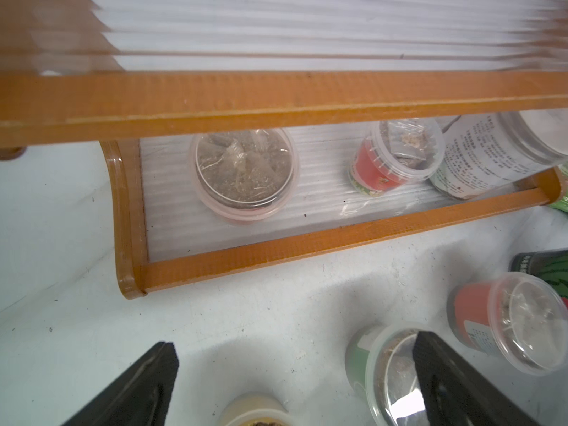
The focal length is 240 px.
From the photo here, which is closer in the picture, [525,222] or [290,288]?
[290,288]

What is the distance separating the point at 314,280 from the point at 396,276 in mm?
94

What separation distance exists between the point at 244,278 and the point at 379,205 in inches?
6.68

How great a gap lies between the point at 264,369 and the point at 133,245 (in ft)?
0.479

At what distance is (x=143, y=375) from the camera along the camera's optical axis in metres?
0.075

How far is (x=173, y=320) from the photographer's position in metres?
0.199

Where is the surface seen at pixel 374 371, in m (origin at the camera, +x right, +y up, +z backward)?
(0.066, -0.108, -0.177)

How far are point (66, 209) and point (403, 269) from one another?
1.092 ft

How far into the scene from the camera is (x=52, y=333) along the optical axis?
0.580ft

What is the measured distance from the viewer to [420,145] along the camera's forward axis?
8.28 inches

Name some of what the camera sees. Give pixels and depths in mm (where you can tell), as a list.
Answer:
- red-labelled cup [393,158]: 200 mm
- white-lidded jar [511,147]: 194 mm
- clear cup [244,173]

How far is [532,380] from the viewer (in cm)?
27.4

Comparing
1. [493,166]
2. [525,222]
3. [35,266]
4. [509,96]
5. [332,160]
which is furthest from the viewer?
[525,222]

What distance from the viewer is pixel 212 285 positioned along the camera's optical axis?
0.214 meters

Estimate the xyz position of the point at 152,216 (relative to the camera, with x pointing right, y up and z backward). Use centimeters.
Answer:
(-12.2, -0.3, -21.5)

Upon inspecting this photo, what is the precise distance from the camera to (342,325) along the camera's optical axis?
23.5cm

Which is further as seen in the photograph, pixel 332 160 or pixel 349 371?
pixel 332 160

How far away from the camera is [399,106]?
0.104m
